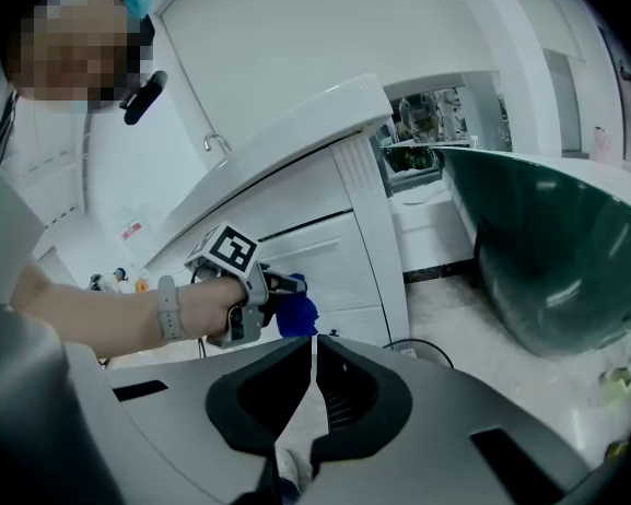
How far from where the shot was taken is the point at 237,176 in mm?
196

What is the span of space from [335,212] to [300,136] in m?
0.120

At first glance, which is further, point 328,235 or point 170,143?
point 170,143

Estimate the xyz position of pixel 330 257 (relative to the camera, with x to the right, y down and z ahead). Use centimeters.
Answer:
(2.7, 0.9, 29.0)

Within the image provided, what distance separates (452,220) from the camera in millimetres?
602

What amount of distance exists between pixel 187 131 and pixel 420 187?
1.283 meters

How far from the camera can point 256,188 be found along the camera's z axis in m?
0.242

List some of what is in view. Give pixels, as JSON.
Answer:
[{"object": "green tub", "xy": [547, 251]}]

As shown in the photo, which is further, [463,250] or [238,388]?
[463,250]

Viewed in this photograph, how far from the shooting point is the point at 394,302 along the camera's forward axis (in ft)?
1.047

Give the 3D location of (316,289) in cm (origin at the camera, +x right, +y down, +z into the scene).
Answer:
(0.3, 7.9, 34.9)

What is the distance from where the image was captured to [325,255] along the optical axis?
29.0 centimetres

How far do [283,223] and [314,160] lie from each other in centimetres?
11.3

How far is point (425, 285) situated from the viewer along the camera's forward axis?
77.3cm

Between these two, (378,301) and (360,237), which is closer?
(360,237)

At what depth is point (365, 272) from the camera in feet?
0.958

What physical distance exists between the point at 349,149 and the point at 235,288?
0.224m

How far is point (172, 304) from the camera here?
13.7 centimetres
